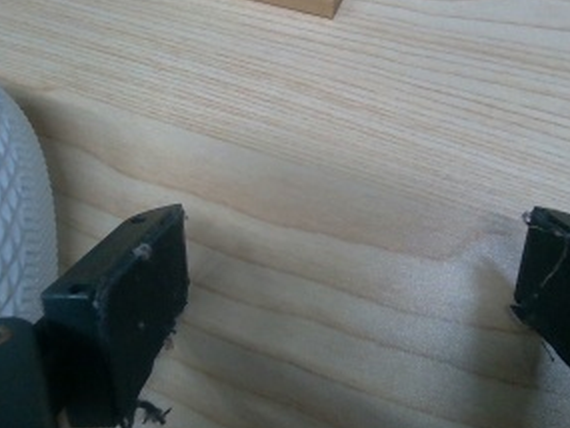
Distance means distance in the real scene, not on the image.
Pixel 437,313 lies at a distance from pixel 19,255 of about 8.8 cm.
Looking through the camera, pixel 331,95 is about 13.1 cm away.
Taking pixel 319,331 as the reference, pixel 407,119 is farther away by 2.7 cm.
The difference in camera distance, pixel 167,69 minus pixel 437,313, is 4.1 cm.
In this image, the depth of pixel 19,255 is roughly 8.5 cm.
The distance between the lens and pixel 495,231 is 10.8 cm.
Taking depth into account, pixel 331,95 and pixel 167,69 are 5.3 cm apart.
